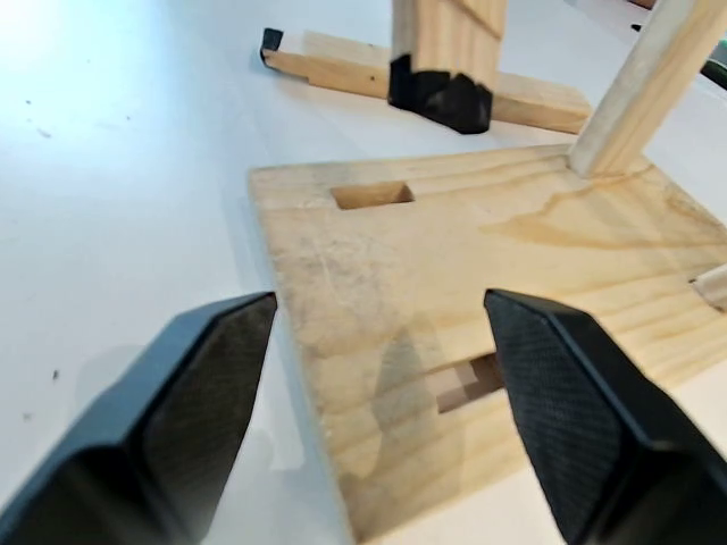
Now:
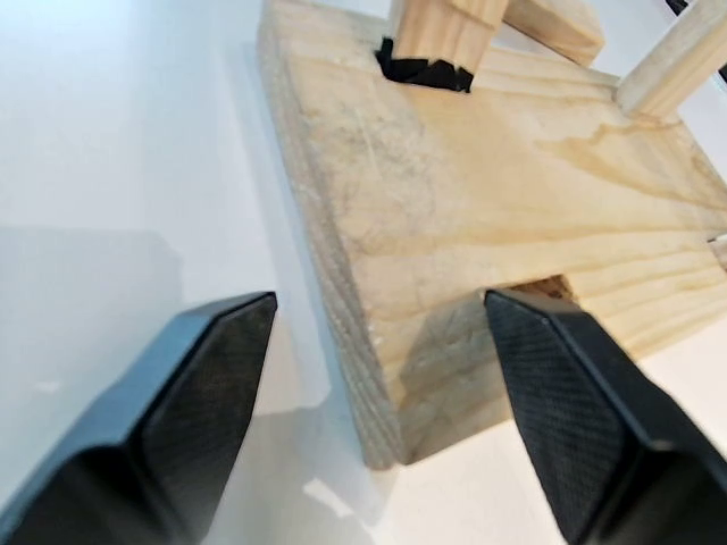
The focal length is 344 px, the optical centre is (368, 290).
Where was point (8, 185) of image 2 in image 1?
hidden
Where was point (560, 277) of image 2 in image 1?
hidden
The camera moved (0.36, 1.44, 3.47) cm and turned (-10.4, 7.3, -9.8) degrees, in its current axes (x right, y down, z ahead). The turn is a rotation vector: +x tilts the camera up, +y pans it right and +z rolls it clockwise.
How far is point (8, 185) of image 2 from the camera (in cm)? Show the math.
Match in image 1: hidden, so can't triangulate
Estimated depth: about 9.8 cm
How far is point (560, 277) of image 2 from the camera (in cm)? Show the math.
Match in image 1: hidden, so can't triangulate
Estimated depth: about 12.1 cm
